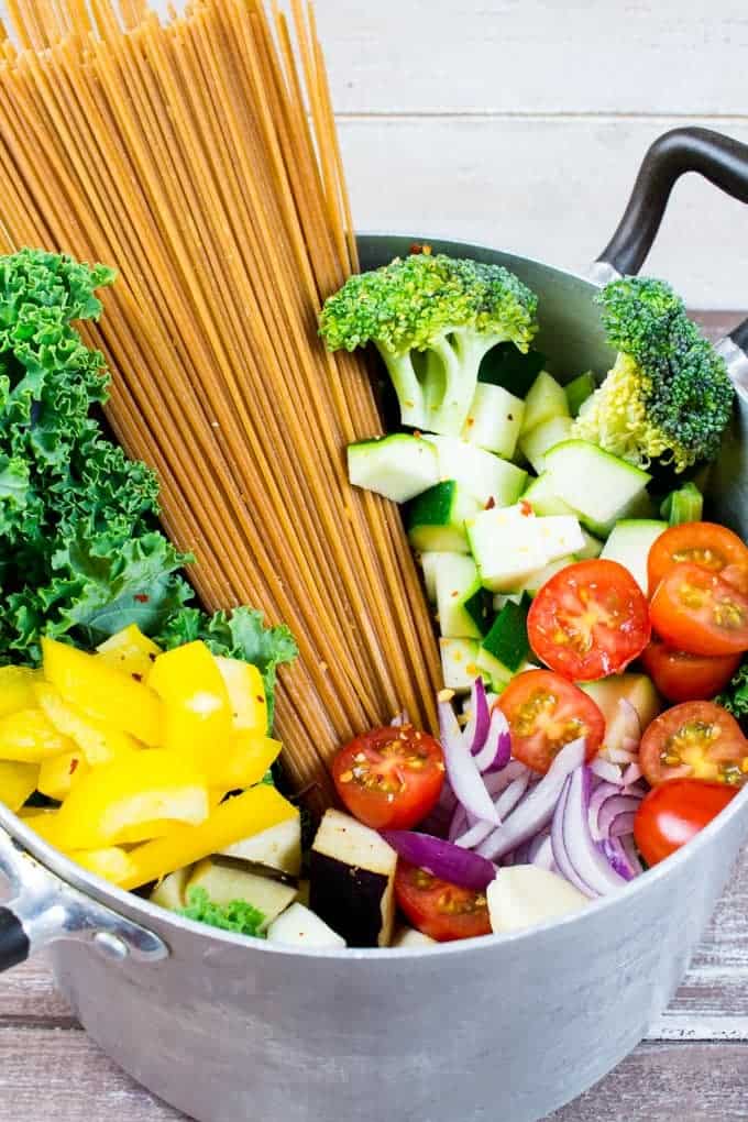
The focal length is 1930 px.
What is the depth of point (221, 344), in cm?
52.0
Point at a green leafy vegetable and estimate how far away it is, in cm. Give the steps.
Pixel: (223, 913)
Edge pixels: (187, 903), (262, 924)
Size in the image = √((262 − 187)² + (924 − 903)²) = 78 px
Actual size ≈ 1.8 cm
Distance = focal length × actual size ÷ size in the image = 1930 × 1.8 ÷ 78 = 44.5 cm
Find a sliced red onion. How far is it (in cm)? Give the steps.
Pixel: (463, 768)
Edge pixels: (439, 703), (486, 822)
Size in the image = √((486 − 439)² + (822 − 703)²) = 128 px
Actual size ≈ 3.3 cm
Distance = focal length × actual size ÷ size in the image = 1930 × 3.3 ÷ 128 = 49.8 cm
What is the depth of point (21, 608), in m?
0.478
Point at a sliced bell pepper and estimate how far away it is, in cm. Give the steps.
Pixel: (209, 835)
Edge pixels: (117, 882), (285, 799)
Size in the image = √((285 − 117)² + (882 − 799)²) = 187 px
Actual size ≈ 4.6 cm
Distance = focal length × actual size ÷ size in the image = 1930 × 4.6 ÷ 187 = 47.5 cm
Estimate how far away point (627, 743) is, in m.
0.518
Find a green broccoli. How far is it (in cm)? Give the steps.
Pixel: (432, 329)
Edge pixels: (320, 329), (535, 329)
Size in the image = 535 − 320 = 215 px
Actual size ≈ 6.0 cm
Distance = focal length × actual size ÷ size in the image = 1930 × 6.0 ÷ 215 = 53.9 cm
